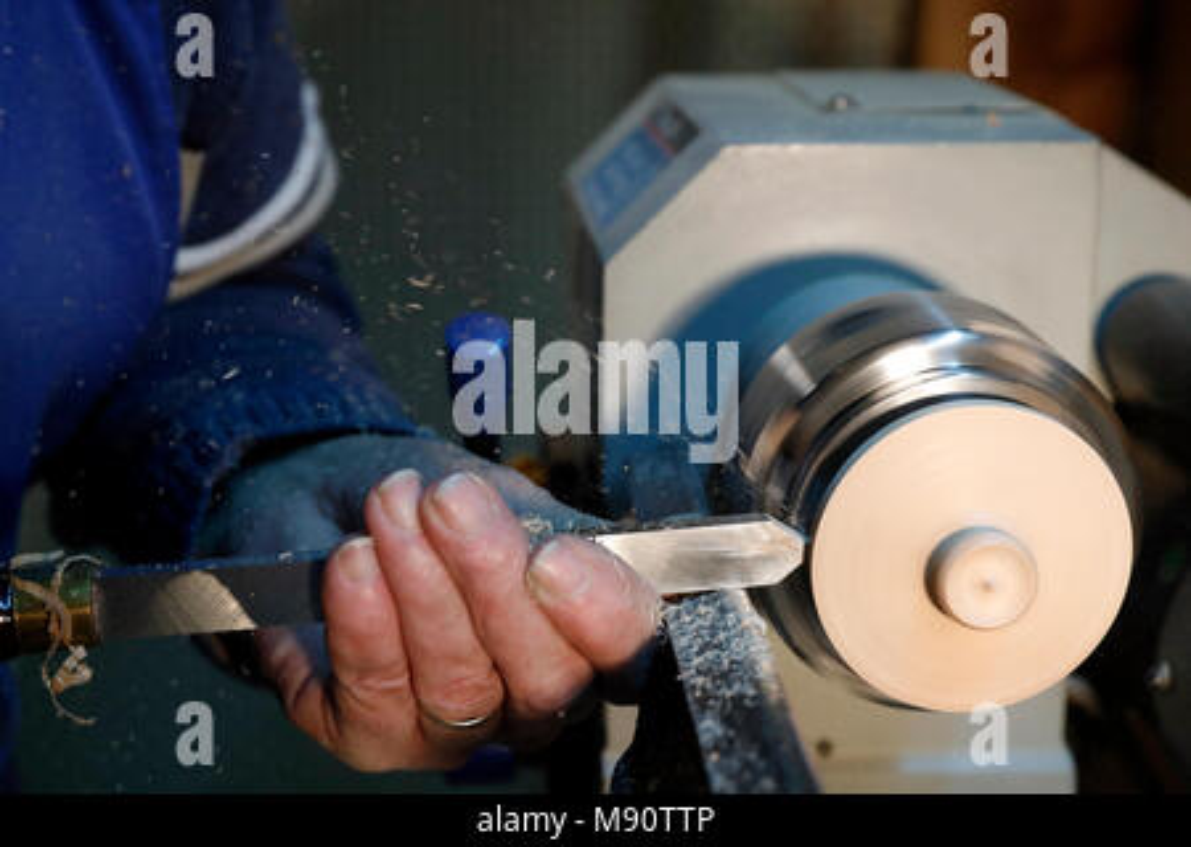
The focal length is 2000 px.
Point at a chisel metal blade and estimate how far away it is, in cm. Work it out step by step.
Location: (300, 578)
Opposite edges: (93, 604), (803, 546)
Apparent span = √((803 − 93)² + (604 − 546)²) = 712 px
Actual span ≈ 16.5 cm
Distance from the camera = focal length × actual span ÷ apparent span = 2000 × 16.5 ÷ 712 = 46.3 cm
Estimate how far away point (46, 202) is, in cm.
62.7
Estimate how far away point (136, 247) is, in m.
0.654
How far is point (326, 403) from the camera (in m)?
0.624
